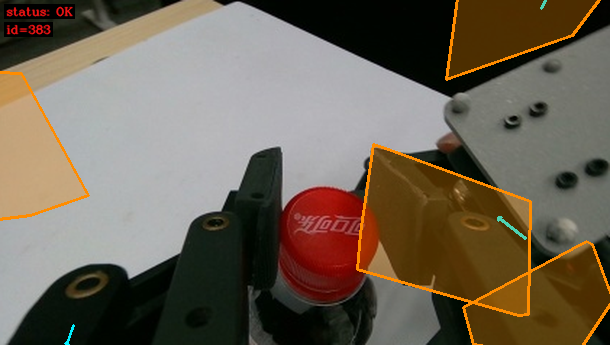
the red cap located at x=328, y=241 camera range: 107 millimetres.
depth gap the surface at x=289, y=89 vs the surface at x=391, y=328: 164 millimetres.
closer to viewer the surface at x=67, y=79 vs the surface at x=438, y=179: The surface at x=438, y=179.
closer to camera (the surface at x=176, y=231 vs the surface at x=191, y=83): The surface at x=176, y=231.
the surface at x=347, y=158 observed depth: 360 millimetres.
